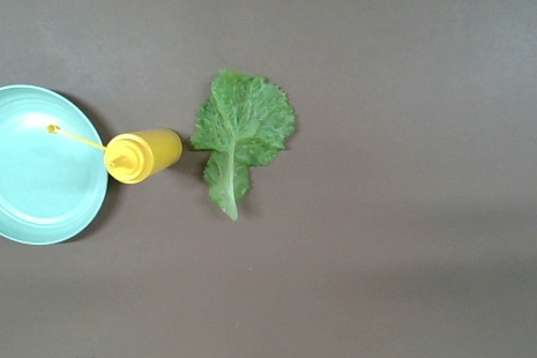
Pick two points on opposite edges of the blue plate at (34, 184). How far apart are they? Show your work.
Real span: about 19.8 cm
Edges: (12, 85), (44, 243)
Span in the image = sqrt((44 - 12)^2 + (243 - 85)^2) = 161 px
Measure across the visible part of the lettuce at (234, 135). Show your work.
Real span: about 13.9 cm
Edges: (205, 179), (270, 82)
Span in the image = sqrt((270 - 205)^2 + (179 - 82)^2) = 117 px
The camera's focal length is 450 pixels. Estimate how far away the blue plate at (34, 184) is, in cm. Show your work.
Distance from the camera = focal length * real span / span in the image = 450 * 19.8 / 161 = 55.3 cm
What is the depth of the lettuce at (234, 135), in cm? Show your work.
Distance from the camera = focal length * real span / span in the image = 450 * 13.9 / 117 = 53.5 cm
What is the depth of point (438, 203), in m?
0.56
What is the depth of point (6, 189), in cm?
57.6
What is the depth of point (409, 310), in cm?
58.8
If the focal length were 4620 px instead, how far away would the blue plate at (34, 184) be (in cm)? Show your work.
Distance from the camera = focal length * real span / span in the image = 4620 * 19.8 / 161 = 568.2 cm
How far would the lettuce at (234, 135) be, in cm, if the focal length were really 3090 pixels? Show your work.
Distance from the camera = focal length * real span / span in the image = 3090 * 13.9 / 117 = 367.1 cm
